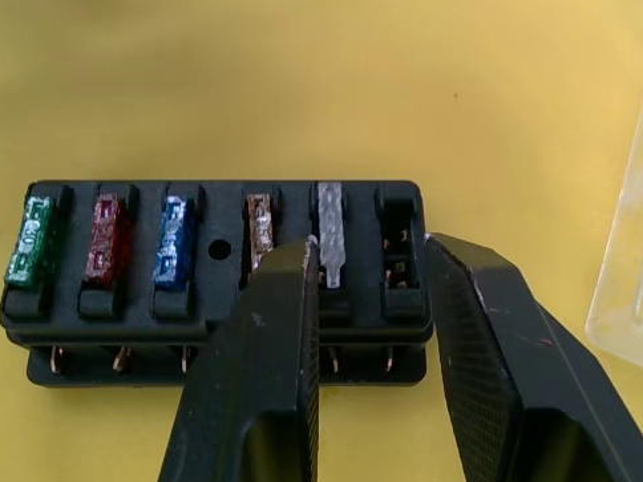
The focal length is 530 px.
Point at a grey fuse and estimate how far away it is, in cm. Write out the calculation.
Location: (331, 235)
Opposite edges: (330, 182), (333, 288)
Apparent size = √((333 − 330)² + (288 − 182)²) = 106 px
True size ≈ 2.5 cm
Depth = focal length × true size ÷ apparent size = 530 × 2.5 ÷ 106 = 12.5 cm
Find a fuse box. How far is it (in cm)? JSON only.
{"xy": [218, 264], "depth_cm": 11.4}
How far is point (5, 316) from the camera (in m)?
0.11
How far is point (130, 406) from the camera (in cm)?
12.6
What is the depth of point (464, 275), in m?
0.08
